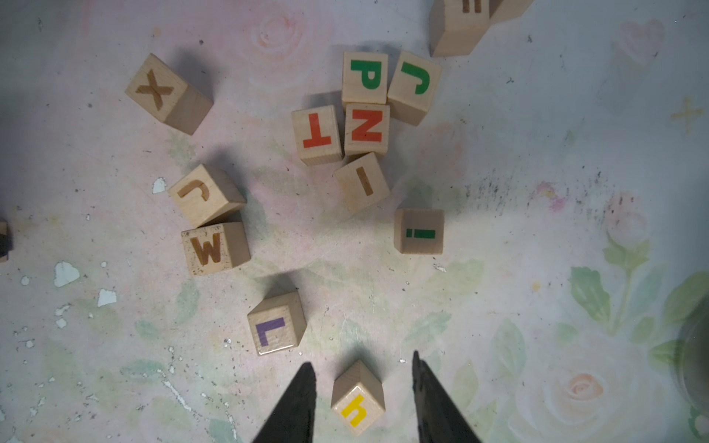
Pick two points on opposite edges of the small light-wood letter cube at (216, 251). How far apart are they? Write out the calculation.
Physical size ≈ 3.0 cm
Opposite edges: (211, 225), (221, 270)
Apparent size = √((221 - 211)² + (270 - 225)²) = 46 px
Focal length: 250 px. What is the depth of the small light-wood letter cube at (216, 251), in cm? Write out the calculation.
Depth = focal length · physical size / apparent size = 250 · 3.0 / 46 = 16.3 cm
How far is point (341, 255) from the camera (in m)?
0.201
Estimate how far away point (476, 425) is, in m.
0.214
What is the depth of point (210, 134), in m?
0.193
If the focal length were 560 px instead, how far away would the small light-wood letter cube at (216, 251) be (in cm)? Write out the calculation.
Depth = focal length · physical size / apparent size = 560 · 3.0 / 46 = 36.5 cm
